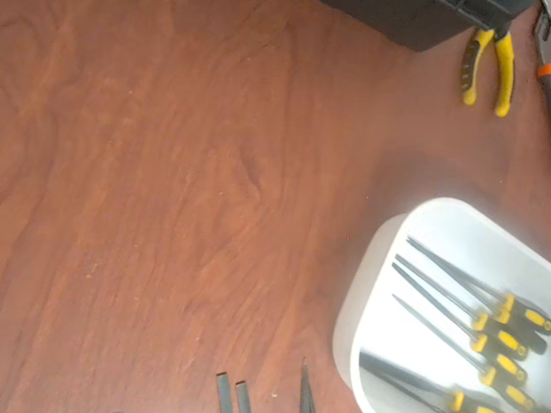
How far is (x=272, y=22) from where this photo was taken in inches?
13.98

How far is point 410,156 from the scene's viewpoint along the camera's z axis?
383 millimetres

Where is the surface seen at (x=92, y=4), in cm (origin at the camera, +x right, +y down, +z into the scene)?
(-12.8, -13.6, 32.3)

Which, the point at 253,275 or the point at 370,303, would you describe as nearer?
the point at 370,303

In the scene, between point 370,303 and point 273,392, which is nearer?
point 370,303

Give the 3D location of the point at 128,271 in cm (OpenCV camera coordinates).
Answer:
(-9.9, 4.2, 32.1)

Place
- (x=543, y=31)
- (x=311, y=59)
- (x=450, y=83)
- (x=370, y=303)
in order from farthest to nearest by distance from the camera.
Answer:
(x=543, y=31)
(x=450, y=83)
(x=311, y=59)
(x=370, y=303)

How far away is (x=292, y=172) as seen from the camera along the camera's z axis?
0.35 m

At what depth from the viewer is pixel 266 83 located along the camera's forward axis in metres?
0.35

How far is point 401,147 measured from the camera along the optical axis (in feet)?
1.25

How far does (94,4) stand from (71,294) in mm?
190

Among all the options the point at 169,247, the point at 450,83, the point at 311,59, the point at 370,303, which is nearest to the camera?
the point at 370,303

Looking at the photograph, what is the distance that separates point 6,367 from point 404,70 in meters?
0.37

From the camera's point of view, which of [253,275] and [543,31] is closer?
[253,275]

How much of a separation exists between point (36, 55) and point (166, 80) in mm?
83

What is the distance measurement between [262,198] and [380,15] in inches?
6.86

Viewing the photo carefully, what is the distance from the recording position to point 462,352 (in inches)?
14.96

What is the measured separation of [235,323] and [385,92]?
8.80 inches

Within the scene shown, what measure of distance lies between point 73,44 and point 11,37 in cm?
3.6

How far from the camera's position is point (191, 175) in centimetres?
33.4

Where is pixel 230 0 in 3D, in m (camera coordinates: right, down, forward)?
(-0.034, -0.155, 0.347)

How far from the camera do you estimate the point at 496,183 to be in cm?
40.7

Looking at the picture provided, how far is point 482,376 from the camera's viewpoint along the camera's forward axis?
38.4cm
